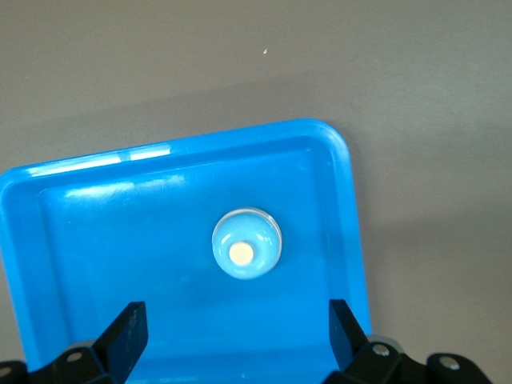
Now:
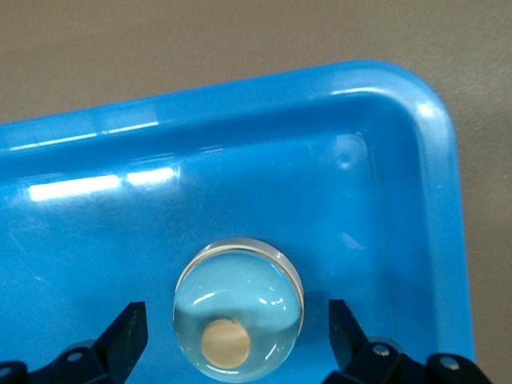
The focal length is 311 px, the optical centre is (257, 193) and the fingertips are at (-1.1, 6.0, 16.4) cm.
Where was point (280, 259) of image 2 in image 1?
[269, 218]
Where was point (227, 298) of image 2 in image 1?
[241, 235]
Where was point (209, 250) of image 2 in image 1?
[230, 213]
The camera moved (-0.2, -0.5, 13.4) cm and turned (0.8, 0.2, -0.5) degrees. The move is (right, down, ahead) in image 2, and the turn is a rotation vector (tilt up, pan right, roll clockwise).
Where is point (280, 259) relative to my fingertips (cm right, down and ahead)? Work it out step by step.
Match in image 1: (269, 218)
Lens distortion: small
Without the rotation = (269, 218) rotated by (-0.8, -0.2, 0.5) degrees = (268, 222)
Parallax in y = 222 - 259 = -37 px
Pixels from centre = 222 - 193 = 29 px
Depth = (focal length * move down - pixels from centre * move ahead) / parallax = (311 * (-0.5) - 29 * 13.4) / (-37) = (-155.5 - 388.6) / (-37) = -544.1 / (-37) = 14.7 cm
Right of the camera = (x - centre x) * depth / focal length = (280 - 257) * 14.7 / 311 = 1.1 cm
Down from the camera = (y - centre y) * depth / focal length = (259 - 193) * 14.7 / 311 = 3.1 cm
Offset = (right, down, depth) - fingertips = (1.1, 3.1, 14.7) - (-1.1, 6.0, 16.4) = (2.2, -2.9, -1.7) cm
Would closing now pinch that exact spot? no
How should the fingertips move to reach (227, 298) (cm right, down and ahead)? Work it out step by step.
Match in image 1: (241, 235)
Lens distortion: small
Without the rotation = (241, 235) rotated by (-0.8, -0.2, 0.5) degrees = (239, 239)
Parallax in y = 239 - 298 = -59 px
Pixels from centre = 239 - 193 = 46 px
Depth = (focal length * move down - pixels from centre * move ahead) / parallax = (311 * (-0.5) - 46 * 13.4) / (-59) = (-155.5 - 616.4) / (-59) = -771.9 / (-59) = 13.1 cm
Right of the camera = (x - centre x) * depth / focal length = (227 - 257) * 13.1 / 311 = -1.3 cm
Down from the camera = (y - centre y) * depth / focal length = (298 - 193) * 13.1 / 311 = 4.4 cm
Offset = (right, down, depth) - fingertips = (-1.3, 4.4, 13.1) - (-1.1, 6.0, 16.4) = (-0.2, -1.6, -3.3) cm
Would closing now pinch that exact spot? no
